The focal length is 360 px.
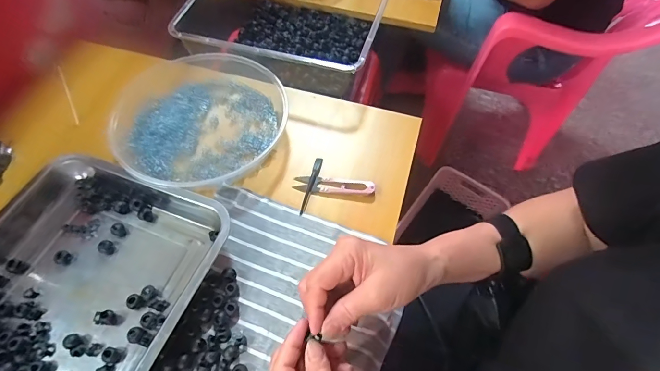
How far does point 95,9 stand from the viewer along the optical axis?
0.663 meters

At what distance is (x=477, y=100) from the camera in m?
1.247

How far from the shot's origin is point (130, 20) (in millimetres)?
718

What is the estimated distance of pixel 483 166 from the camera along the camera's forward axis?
1265 mm

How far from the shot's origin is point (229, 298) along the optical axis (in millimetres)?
387

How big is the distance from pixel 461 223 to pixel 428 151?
0.275 m

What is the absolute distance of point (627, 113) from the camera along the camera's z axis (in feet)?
4.412

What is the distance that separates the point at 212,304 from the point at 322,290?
0.471ft

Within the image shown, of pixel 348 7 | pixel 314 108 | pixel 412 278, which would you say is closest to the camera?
pixel 412 278

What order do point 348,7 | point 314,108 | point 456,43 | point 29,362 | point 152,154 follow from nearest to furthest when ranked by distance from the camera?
point 29,362 < point 152,154 < point 314,108 < point 348,7 < point 456,43

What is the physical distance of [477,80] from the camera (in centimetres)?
86.1

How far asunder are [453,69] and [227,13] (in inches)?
21.35

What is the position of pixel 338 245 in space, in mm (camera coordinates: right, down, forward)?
(8, 53, 320)

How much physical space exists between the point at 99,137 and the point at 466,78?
788 millimetres

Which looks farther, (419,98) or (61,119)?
(419,98)

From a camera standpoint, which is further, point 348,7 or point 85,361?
point 348,7

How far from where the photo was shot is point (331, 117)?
20.98 inches

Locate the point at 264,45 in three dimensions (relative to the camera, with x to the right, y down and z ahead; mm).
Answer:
(-117, -250, 650)

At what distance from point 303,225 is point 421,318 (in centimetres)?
17.5

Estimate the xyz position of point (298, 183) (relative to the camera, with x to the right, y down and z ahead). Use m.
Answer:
(-0.041, -0.003, 0.471)

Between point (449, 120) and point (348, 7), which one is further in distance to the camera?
point (449, 120)

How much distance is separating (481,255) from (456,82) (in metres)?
0.708

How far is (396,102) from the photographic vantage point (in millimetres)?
1228
